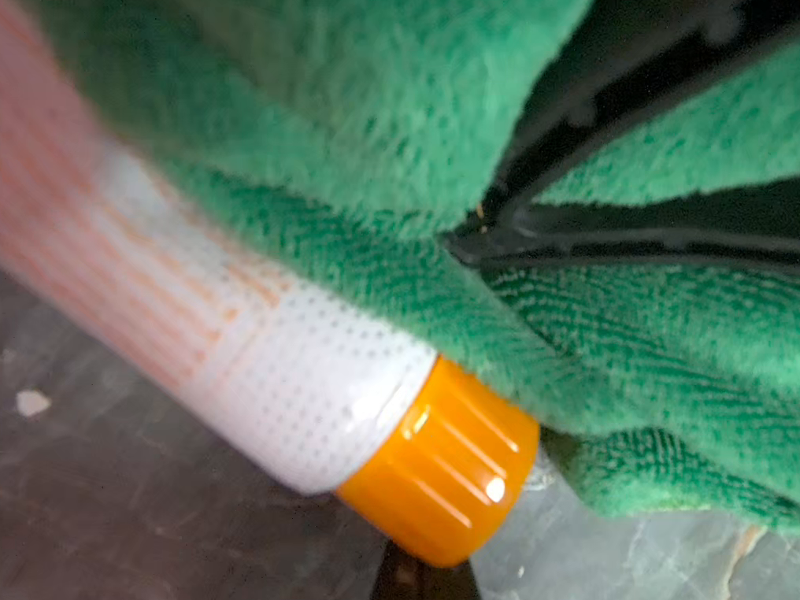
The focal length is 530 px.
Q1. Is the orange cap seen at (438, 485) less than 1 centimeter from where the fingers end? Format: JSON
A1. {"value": false}

